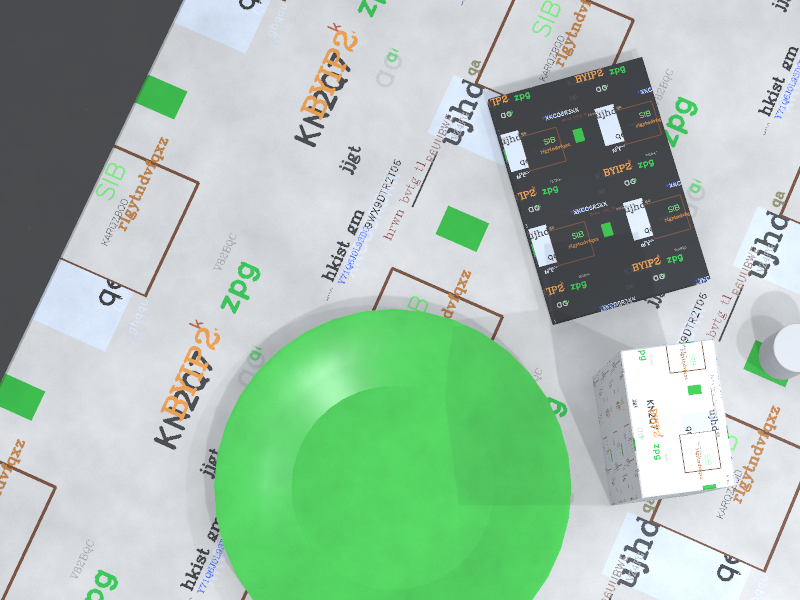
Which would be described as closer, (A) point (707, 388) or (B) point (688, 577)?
(A) point (707, 388)

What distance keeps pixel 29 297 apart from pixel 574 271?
1.08 meters

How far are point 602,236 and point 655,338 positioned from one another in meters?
0.08

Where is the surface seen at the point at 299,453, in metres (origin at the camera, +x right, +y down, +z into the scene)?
(-0.073, 0.111, 1.321)

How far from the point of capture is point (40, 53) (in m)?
2.29

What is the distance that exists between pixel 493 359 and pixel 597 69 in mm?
230

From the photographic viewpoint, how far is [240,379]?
4.371ft

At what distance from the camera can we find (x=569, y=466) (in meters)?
1.30

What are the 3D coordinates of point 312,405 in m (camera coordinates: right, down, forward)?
(-0.063, 0.076, 1.323)

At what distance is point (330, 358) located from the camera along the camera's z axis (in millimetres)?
1320

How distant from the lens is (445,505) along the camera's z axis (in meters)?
1.31

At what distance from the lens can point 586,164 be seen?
4.393 feet

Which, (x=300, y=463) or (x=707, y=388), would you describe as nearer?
(x=707, y=388)

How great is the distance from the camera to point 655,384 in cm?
115.7

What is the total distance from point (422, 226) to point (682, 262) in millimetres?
192

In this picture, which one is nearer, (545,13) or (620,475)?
(620,475)

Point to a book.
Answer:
[598, 190]

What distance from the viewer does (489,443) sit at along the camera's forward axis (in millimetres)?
1320
